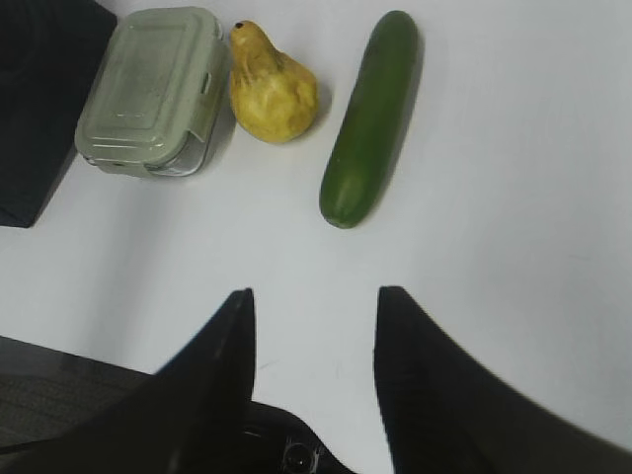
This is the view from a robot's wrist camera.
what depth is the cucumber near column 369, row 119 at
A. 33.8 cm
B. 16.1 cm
A.
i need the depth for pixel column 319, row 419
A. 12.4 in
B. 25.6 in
A.
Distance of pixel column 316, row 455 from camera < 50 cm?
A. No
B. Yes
B.
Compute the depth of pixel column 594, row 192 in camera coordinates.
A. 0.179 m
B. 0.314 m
B.
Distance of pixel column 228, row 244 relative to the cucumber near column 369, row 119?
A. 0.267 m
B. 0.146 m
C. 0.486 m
B.
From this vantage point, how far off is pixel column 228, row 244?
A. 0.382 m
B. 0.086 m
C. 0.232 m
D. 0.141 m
A.
